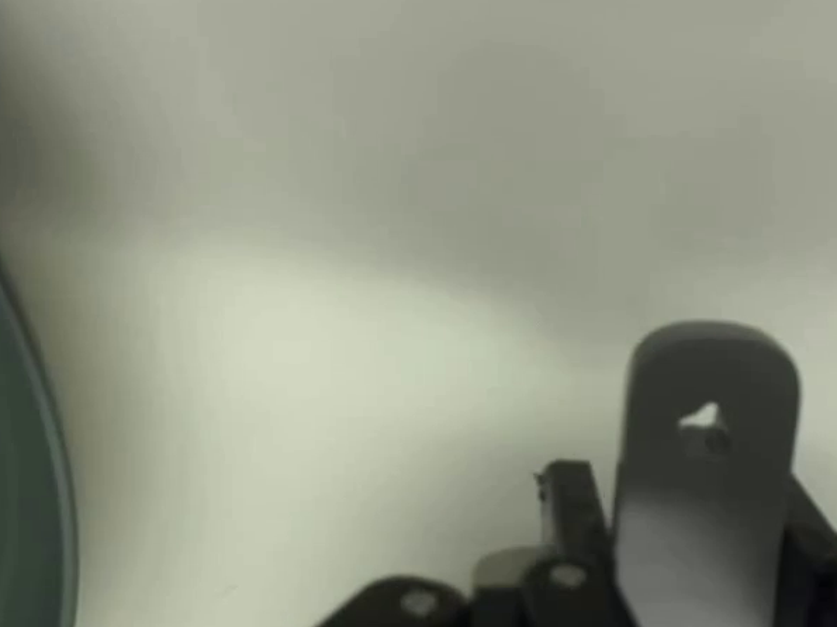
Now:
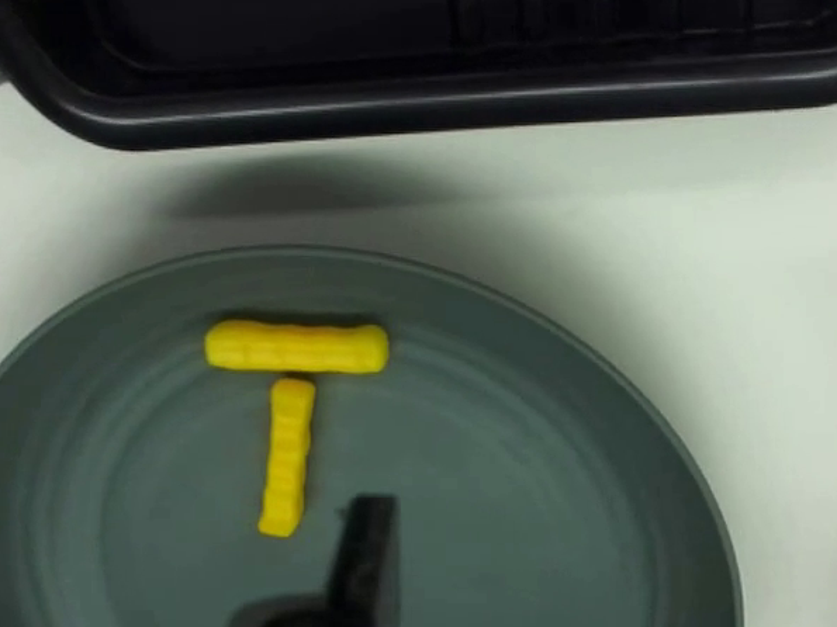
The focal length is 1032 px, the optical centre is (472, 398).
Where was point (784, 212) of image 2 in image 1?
out of view
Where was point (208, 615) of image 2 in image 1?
out of view
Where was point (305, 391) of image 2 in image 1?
out of view
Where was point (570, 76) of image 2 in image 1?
out of view
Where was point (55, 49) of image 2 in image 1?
out of view
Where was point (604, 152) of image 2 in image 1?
out of view
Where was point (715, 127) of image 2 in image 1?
out of view
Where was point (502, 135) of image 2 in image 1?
out of view
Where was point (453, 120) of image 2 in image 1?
out of view
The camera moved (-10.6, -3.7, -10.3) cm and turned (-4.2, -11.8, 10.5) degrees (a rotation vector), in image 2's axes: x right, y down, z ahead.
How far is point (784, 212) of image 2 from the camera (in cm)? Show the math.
In image 1: out of view, so can't triangulate
Estimated depth ≈ 28.8 cm
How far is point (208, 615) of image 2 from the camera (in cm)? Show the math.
In image 1: out of view, so can't triangulate
Estimated depth ≈ 35.9 cm
